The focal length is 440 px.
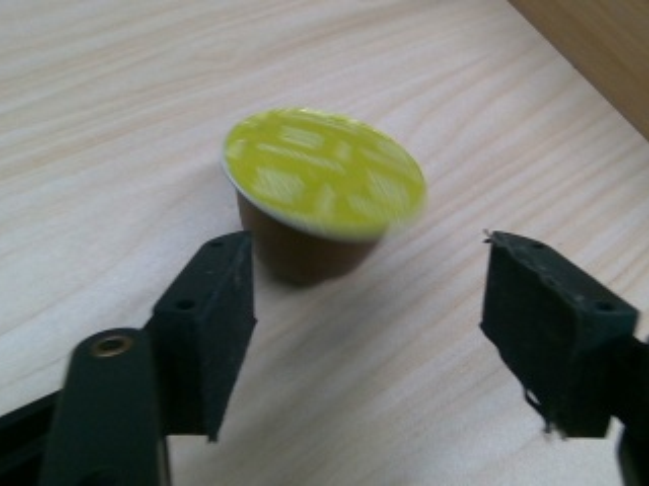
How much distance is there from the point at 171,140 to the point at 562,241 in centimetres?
14.3

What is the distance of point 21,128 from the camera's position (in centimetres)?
14.7

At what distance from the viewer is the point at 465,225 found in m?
0.153

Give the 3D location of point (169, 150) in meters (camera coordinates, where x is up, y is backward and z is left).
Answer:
(0.031, -0.151, 0.053)

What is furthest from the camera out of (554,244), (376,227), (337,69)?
(337,69)

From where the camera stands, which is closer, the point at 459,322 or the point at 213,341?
the point at 213,341

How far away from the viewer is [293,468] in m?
0.113

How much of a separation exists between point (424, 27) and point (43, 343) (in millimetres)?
192

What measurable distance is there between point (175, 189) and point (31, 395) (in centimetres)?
7.0

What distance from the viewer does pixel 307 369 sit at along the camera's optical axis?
12.4cm

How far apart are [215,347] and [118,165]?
97mm

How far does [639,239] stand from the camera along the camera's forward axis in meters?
0.161

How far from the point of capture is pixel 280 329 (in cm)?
12.8

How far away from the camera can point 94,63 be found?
0.536ft

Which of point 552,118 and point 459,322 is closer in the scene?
point 459,322

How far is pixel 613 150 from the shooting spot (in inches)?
7.10

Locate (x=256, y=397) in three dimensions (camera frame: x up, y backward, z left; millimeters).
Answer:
(-42, -119, 18)
